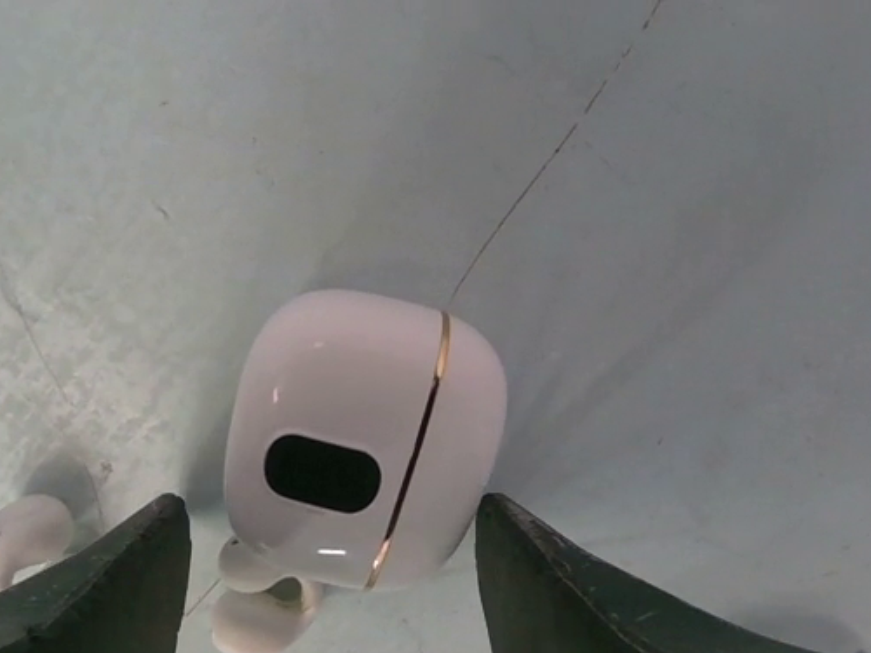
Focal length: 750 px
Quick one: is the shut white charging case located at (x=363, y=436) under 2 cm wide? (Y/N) N
